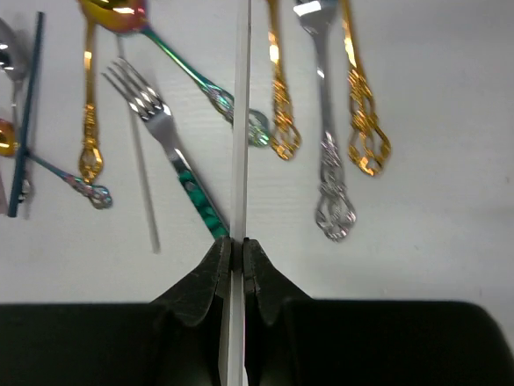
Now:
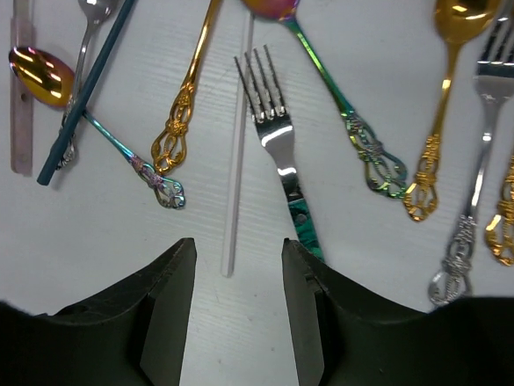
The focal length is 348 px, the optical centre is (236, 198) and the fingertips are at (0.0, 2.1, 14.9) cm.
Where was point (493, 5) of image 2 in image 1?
out of view
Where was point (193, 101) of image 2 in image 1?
[97, 118]
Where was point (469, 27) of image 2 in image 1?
out of view
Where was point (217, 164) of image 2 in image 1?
[126, 162]
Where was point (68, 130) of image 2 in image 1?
[18, 170]
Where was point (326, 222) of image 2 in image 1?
[214, 183]
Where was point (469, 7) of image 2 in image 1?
out of view
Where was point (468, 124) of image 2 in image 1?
[305, 59]
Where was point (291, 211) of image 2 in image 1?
[181, 182]
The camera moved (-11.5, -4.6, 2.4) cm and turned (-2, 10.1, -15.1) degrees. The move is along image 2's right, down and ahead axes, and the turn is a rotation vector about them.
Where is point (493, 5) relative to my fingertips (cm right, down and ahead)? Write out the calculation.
Match in image 1: out of view, so can't triangulate
Depth ≈ 19.6 cm
Right of the camera ≈ 14.7 cm
Down from the camera ≈ -11.0 cm
Offset = (right, down, depth) − fingertips = (14.7, -11.0, 19.6) − (0.0, 2.1, 14.9) = (14.7, -13.1, 4.7) cm
Between the fingers? no
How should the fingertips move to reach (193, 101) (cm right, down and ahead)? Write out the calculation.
Match in image 1: (97, 118)
Lens distortion: small
Corrected for the turn = (97, 118) rotated by (2, -10.1, 15.1) degrees = (49, 52)
Disparity in x = 49 − 193 = -144 px
Pixels from centre = 49 − 236 = -187 px
Depth = (focal length × move right − pixels from centre × move ahead) / disparity = (348 × (-11.5) − (-187) × 2.4) / (-144) = (-4002 − (-448.8)) / (-144) = -3553.2 / (-144) = 24.7 cm
Right of the camera = (x − centre x) × depth / focal length = (193 − 236) × 24.7 / 348 = -3.1 cm
Down from the camera = (y − centre y) × depth / focal length = (101 − 198) × 24.7 / 348 = -6.9 cm
Offset = (right, down, depth) − fingertips = (-3.1, -6.9, 24.7) − (0.0, 2.1, 14.9) = (-3.1, -9.0, 9.8) cm
Between the fingers? no
